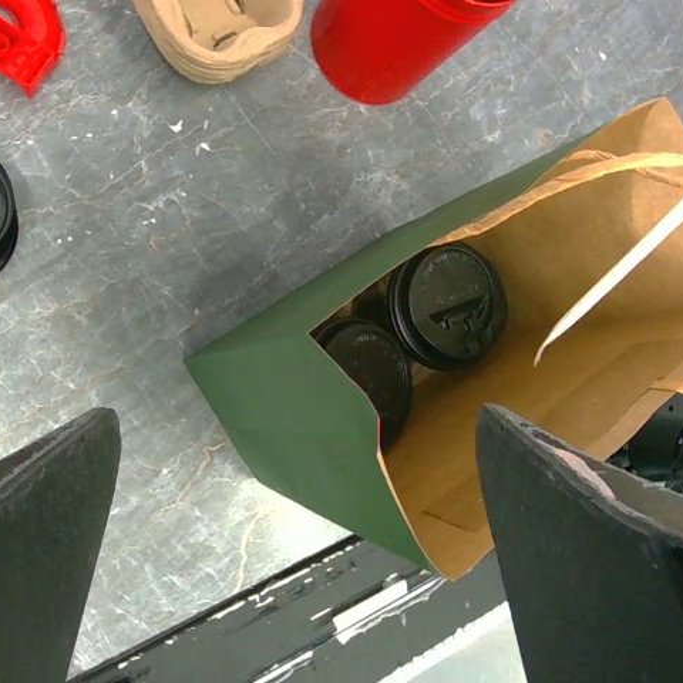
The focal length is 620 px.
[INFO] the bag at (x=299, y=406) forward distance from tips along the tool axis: 73mm
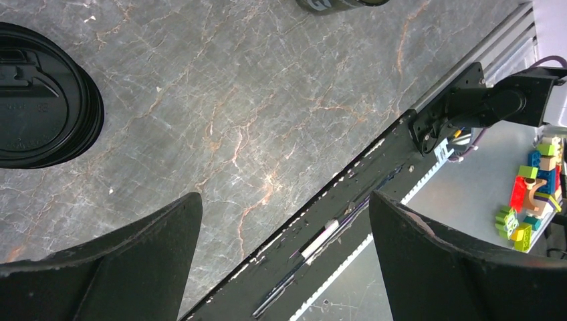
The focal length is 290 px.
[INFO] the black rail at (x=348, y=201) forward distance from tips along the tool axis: 140mm
